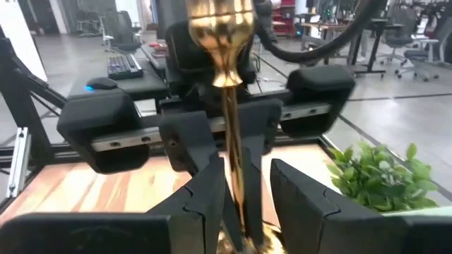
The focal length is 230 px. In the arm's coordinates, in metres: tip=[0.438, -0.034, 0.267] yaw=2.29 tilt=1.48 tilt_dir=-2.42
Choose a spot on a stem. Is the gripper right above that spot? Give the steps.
Stem: at (232, 162)
Spot straight below the gripper: (248, 167)
Offset right in the picture ≈ -0.008 m
Offset up in the picture ≈ 0.009 m
Picture right, in the arm's axes = (cos(yaw), sin(yaw)) = (cos(2.29), sin(2.29)) = (-0.659, 0.752)
Picture up, in the arm's axes = (-sin(yaw), cos(yaw)) = (-0.752, -0.659)
Move = offset right * picture right + offset up * picture up = -0.008 * (-0.659, 0.752) + 0.009 * (-0.752, -0.659) = (-0.001, -0.012) m
New position = tip + move = (0.438, -0.034) + (-0.001, -0.012) = (0.437, -0.046) m
Length of the move = sqrt((-0.001)^2 + (-0.012)^2) = 0.012 m
Lined up (within 0.02 m)? 0.012 < 0.02, so yes
